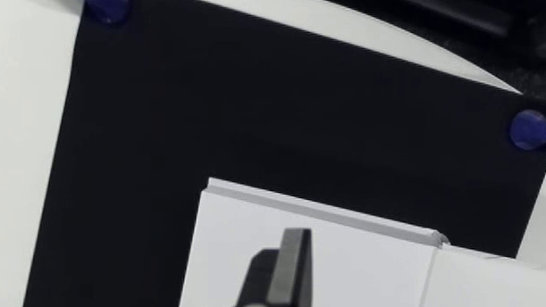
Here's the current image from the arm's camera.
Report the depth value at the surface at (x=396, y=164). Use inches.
18.2 in
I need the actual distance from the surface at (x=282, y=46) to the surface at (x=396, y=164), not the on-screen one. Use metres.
0.125 m
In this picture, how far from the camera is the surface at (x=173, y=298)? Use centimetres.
51.8 cm
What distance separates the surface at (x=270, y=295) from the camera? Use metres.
0.123 m
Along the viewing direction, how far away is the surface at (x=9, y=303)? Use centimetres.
55.5 cm
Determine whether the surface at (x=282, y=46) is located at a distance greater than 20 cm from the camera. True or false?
true
